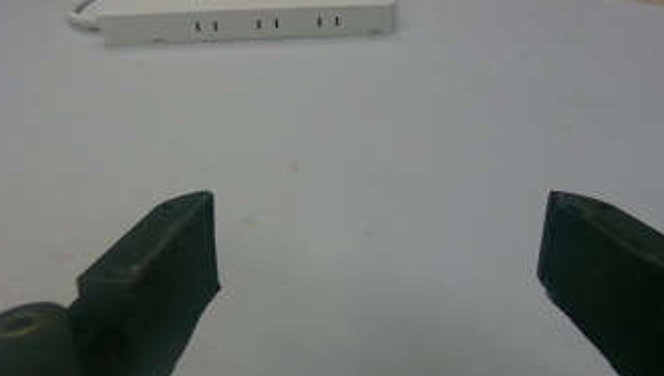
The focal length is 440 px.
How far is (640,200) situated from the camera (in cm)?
22.3

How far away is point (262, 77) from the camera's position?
0.296m

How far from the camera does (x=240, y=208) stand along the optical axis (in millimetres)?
224

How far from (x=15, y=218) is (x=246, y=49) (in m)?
0.180

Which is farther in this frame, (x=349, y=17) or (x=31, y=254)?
(x=349, y=17)

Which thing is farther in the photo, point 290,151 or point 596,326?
point 290,151

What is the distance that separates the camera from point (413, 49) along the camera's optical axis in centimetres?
31.5

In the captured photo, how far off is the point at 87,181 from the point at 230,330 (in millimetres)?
124

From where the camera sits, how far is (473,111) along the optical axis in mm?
269

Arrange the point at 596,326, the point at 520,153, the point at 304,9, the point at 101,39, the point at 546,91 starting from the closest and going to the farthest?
the point at 596,326 → the point at 520,153 → the point at 546,91 → the point at 304,9 → the point at 101,39

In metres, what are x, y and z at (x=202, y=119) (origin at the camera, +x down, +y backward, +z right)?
(-0.042, -0.269, -0.079)

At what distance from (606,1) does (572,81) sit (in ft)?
0.424

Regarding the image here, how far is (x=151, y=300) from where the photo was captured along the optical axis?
7.0 centimetres

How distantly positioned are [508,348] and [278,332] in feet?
0.307

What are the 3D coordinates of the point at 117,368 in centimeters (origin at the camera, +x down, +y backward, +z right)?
(2.7, -6.6, -3.2)

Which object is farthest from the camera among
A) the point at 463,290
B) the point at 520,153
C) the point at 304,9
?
the point at 304,9

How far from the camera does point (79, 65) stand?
311 millimetres

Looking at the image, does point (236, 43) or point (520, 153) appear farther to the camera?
point (236, 43)

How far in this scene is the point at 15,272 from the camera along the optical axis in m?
0.202

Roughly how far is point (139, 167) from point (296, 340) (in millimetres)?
135

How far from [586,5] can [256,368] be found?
0.371 m

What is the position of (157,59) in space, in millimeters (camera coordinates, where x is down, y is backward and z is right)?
(-92, -312, -124)

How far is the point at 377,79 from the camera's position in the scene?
29.2 cm
